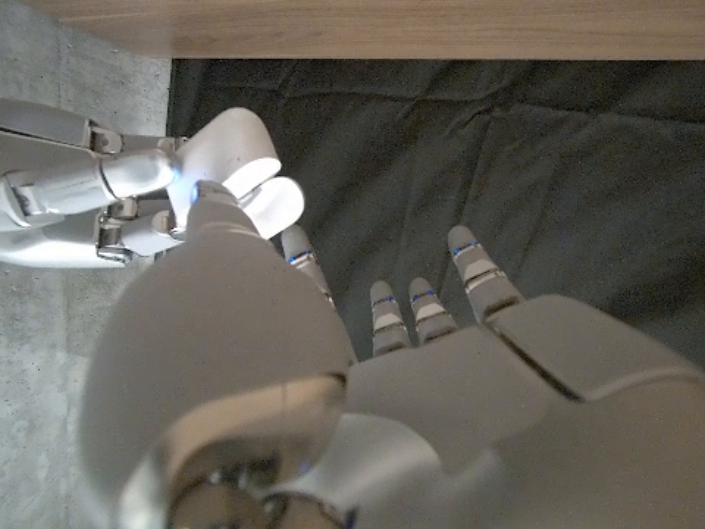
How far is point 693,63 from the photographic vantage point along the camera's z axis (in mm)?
386

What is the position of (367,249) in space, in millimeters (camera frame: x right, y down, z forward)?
(29, -26, 615)

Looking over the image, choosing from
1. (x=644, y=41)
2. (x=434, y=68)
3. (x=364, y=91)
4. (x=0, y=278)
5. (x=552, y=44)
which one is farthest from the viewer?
(x=0, y=278)

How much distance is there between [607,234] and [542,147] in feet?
0.463

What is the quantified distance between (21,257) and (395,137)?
0.494 metres

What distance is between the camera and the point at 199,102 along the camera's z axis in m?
0.764

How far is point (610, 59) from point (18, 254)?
0.600 m

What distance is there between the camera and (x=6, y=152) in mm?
190

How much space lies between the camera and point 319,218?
2.134ft

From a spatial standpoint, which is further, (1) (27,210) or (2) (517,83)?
(2) (517,83)

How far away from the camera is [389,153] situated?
22.39 inches

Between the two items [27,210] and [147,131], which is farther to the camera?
[147,131]

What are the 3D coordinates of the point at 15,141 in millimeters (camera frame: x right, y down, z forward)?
(-197, -66, 192)

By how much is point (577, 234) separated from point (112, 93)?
1.010m

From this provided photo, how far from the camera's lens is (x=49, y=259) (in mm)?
196

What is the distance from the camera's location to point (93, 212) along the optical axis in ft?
0.651

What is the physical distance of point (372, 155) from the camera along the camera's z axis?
22.94 inches

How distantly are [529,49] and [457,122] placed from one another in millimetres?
120

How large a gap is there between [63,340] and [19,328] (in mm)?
94

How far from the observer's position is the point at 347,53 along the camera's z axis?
548 mm

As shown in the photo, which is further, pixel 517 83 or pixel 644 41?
pixel 517 83

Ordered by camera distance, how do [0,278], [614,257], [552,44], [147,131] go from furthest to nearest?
[147,131] → [0,278] → [614,257] → [552,44]

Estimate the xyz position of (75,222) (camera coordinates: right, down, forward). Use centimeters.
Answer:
(-16.3, -2.3, 19.3)
